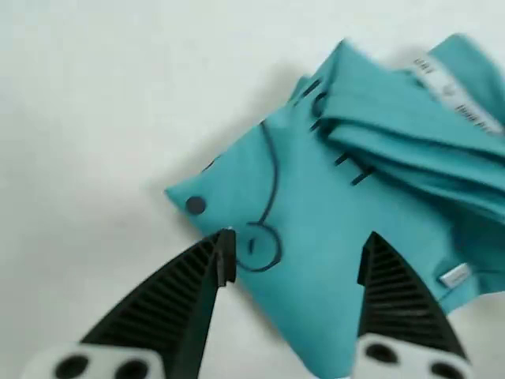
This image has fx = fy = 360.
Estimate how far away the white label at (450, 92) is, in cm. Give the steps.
True span ≈ 5.6 cm
Opposite edges: (417, 58), (490, 133)
Apparent span = sqrt((490 - 417)^2 + (133 - 58)^2) = 105 px
Depth = focal length * true span / apparent span = 360 * 5.6 / 105 = 19.2 cm
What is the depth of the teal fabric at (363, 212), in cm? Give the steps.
True span ≈ 15.3 cm
Opposite edges: (256, 300), (472, 125)
Apparent span = sqrt((472 - 256)^2 + (300 - 125)^2) = 278 px
Depth = focal length * true span / apparent span = 360 * 15.3 / 278 = 19.8 cm
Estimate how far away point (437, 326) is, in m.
0.081
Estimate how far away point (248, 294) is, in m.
0.224
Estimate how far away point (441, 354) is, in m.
0.072
